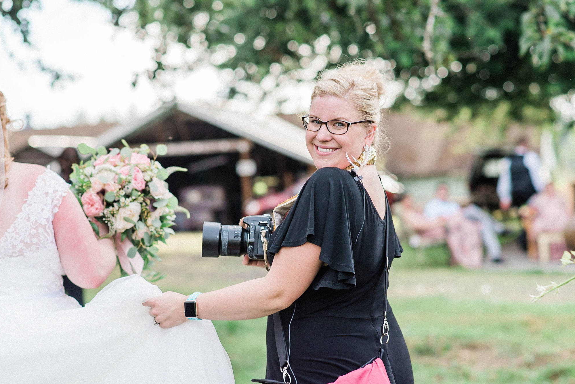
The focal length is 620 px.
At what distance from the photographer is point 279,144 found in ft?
69.5

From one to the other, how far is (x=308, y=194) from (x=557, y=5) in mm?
3268

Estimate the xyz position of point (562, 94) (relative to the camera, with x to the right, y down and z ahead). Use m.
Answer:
(5.38, -1.91, 12.34)

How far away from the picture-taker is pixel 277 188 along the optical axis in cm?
2569

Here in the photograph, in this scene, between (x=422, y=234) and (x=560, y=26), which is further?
(x=422, y=234)

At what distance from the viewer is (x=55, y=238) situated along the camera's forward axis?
2.37 m

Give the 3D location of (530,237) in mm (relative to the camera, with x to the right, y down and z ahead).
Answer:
(5221, 985, 13512)

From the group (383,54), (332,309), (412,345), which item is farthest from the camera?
(383,54)

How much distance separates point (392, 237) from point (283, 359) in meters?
0.55

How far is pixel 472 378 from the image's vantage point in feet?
18.8

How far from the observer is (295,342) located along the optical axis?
2.05m

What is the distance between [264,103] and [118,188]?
1065 cm

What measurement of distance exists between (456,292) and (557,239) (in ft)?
13.5

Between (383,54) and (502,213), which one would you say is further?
(502,213)

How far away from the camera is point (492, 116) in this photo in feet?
65.2

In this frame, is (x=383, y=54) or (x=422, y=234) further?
(x=422, y=234)

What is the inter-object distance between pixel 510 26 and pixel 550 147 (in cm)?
3126

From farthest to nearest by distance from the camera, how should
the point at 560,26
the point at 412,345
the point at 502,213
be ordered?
the point at 502,213 → the point at 412,345 → the point at 560,26

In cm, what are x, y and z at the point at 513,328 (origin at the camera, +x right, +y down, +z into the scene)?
(267, 162, 743)

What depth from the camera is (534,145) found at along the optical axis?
33.8 meters

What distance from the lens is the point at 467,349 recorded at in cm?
665

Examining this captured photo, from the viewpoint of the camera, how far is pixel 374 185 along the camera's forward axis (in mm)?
2067

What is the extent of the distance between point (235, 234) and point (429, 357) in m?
4.77
